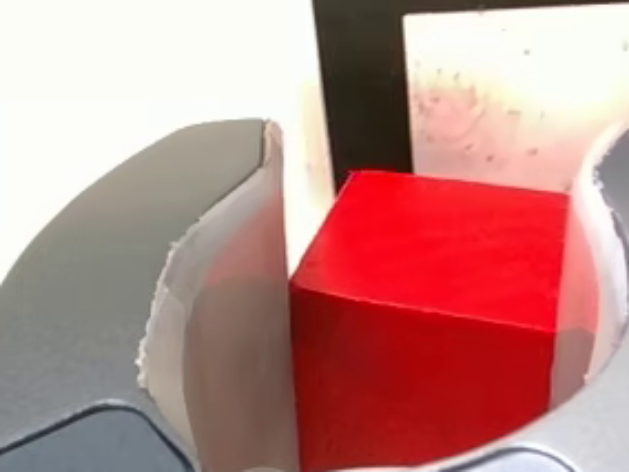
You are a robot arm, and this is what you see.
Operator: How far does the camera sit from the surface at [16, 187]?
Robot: Roughly 21.2 centimetres.
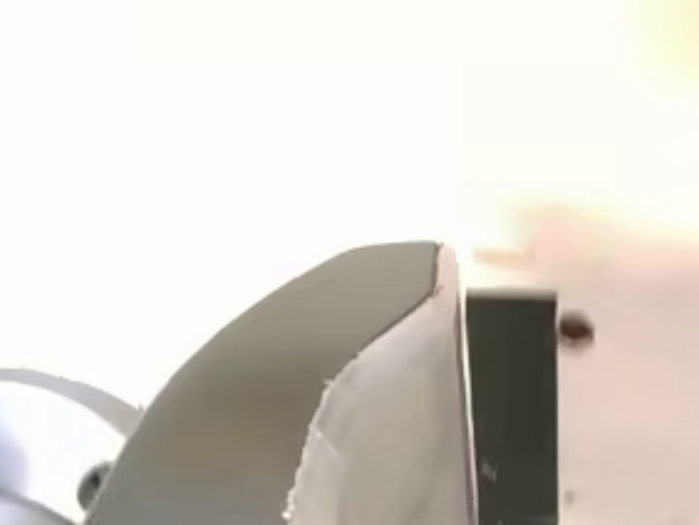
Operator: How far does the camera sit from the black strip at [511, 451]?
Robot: Roughly 22.7 centimetres.
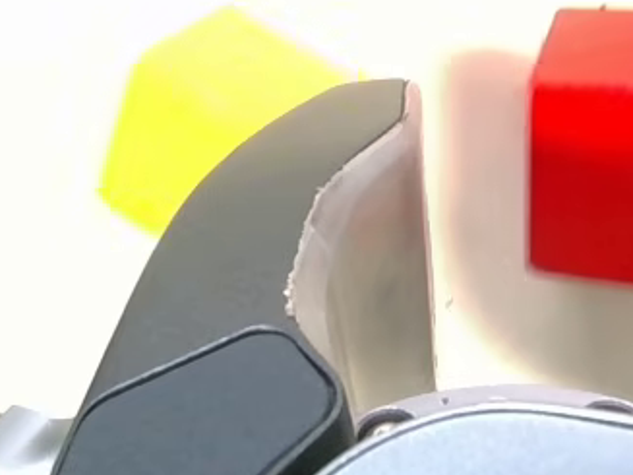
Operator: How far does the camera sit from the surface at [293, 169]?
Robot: Roughly 9.4 centimetres.
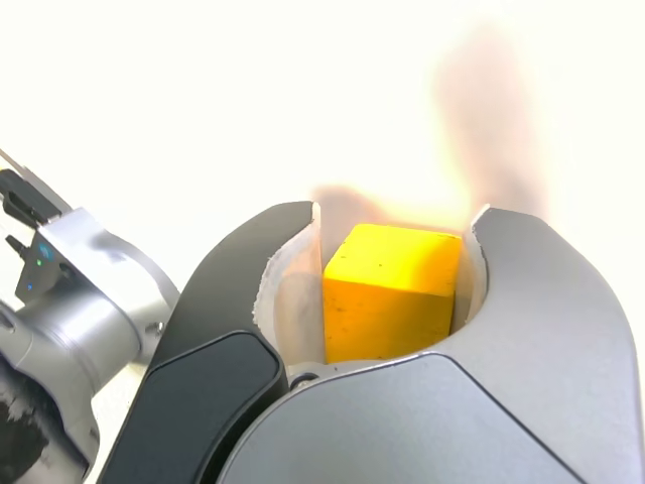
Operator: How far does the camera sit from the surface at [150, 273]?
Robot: Roughly 23.0 centimetres.
